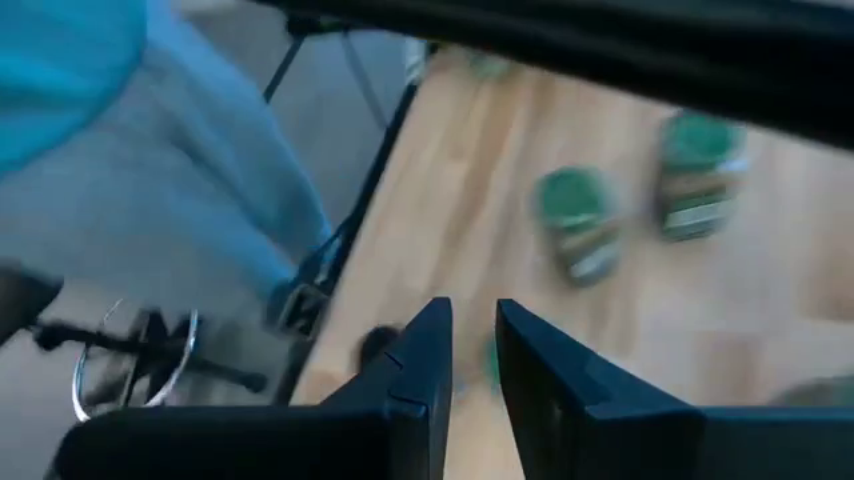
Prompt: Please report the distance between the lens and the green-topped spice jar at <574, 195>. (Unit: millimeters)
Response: The green-topped spice jar at <574, 195> has a depth from the camera of 270 millimeters.

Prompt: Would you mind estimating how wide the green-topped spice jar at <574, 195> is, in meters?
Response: In reality, the green-topped spice jar at <574, 195> is 0.044 meters wide.

